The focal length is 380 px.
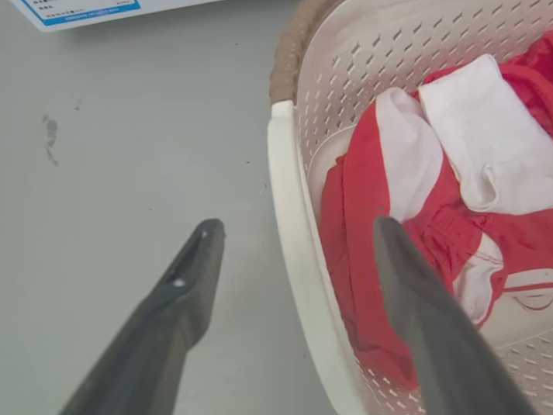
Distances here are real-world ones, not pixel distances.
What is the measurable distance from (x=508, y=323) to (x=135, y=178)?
12.25 inches

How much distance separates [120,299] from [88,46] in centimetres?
21.9

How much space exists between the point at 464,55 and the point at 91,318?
0.32 m

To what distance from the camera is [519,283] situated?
0.859ft

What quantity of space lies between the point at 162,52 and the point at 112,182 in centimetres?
12.0

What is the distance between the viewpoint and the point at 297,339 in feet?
0.94

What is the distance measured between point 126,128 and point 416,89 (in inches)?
9.16

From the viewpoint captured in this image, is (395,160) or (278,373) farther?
(278,373)

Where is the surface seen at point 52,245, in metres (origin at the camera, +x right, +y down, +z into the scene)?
(-0.177, 0.030, 0.313)

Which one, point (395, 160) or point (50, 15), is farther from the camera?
point (50, 15)

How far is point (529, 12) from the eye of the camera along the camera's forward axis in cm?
20.5

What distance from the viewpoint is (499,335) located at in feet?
0.88

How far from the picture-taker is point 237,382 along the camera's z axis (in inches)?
11.18

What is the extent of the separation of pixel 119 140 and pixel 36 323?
0.15 meters

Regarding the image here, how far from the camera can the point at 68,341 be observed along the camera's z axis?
29.7cm

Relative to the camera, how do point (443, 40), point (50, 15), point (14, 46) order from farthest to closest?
point (14, 46) > point (50, 15) > point (443, 40)

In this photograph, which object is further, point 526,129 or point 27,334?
point 27,334

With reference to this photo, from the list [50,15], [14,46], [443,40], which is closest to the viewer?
[443,40]

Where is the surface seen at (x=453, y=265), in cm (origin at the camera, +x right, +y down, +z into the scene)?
(11.4, 3.8, 23.6)

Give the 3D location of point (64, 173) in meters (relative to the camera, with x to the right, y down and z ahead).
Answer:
(-0.173, -0.028, 0.323)

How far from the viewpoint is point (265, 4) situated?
0.33 m

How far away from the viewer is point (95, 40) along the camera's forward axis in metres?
0.34

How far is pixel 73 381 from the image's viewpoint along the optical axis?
0.29 m
